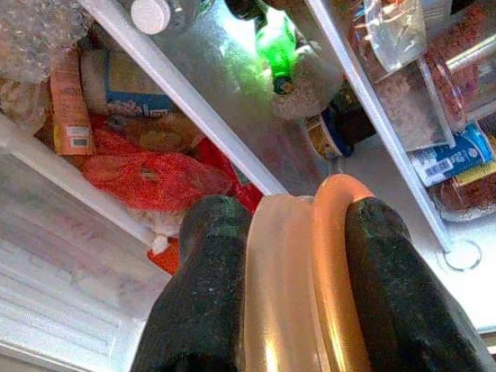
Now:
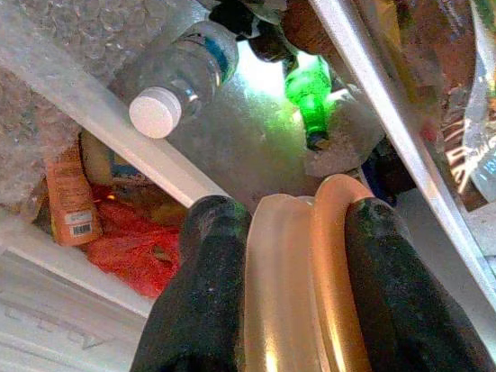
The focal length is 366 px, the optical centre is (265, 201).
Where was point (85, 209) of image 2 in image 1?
[84, 126]
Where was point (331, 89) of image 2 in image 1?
[296, 45]
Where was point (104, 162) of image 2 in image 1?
[101, 89]
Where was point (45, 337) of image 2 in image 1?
[36, 269]
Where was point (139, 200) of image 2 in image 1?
[129, 129]
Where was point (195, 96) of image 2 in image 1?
[180, 9]
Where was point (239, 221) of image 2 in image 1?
on the gripper
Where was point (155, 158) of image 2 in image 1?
[149, 50]
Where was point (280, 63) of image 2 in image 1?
[252, 21]
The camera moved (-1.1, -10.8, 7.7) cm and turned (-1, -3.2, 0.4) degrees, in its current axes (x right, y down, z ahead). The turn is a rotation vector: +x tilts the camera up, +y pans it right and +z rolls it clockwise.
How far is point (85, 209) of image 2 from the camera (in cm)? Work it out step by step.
Match in image 1: (84, 126)
Lens distortion: small
Without the rotation = (84, 126) rotated by (1, 3.2, -0.4) degrees = (108, 122)
Parallax in y = 122 - 209 = -87 px
Pixels from centre = 122 - 201 = -79 px
Depth = (focal length * move down - pixels from centre * move ahead) / parallax = (366 * (-10.8) - (-79) * 7.7) / (-87) = (-3952.8 - (-608.3)) / (-87) = -3344.5 / (-87) = 38.4 cm
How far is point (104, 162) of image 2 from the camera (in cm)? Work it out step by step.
Match in image 1: (101, 89)
Lens distortion: small
Without the rotation = (101, 89) rotated by (1, 3.2, -0.4) degrees = (123, 86)
Parallax in y = 86 - 162 = -76 px
Pixels from centre = 86 - 201 = -115 px
Depth = (focal length * move down - pixels from centre * move ahead) / parallax = (366 * (-10.8) - (-115) * 7.7) / (-76) = (-3952.8 - (-885.5)) / (-76) = -3067.3 / (-76) = 40.4 cm
